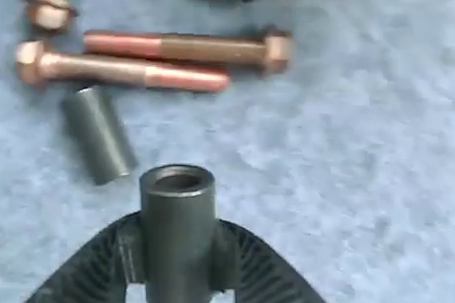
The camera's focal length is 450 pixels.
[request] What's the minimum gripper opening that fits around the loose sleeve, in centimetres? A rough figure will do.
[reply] 2 centimetres
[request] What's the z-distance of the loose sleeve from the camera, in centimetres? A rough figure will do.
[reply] 17 centimetres
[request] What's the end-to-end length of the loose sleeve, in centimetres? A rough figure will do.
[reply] 4 centimetres
